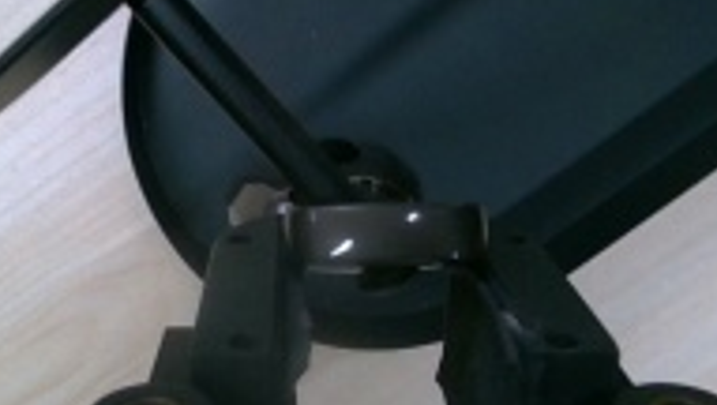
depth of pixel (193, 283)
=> Measured from the camera, pixel (193, 283) is 268 mm away.
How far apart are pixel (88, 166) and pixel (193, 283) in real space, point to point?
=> A straight line from pixel (88, 166) to pixel (193, 283) would be 51 mm long.
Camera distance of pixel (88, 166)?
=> In this image, the depth of pixel (88, 166) is roughly 257 mm.
